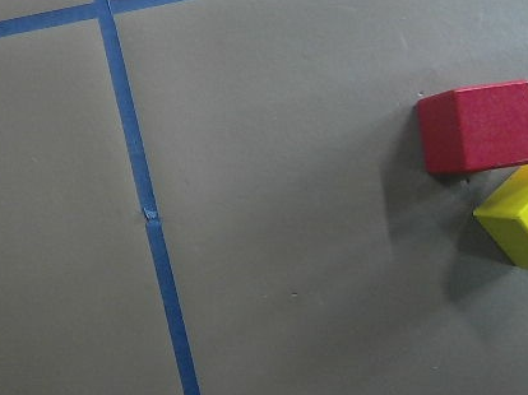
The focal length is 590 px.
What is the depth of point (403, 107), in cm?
38.8
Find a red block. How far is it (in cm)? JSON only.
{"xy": [476, 126], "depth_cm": 33.9}
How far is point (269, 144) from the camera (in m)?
0.378
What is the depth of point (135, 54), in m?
0.373
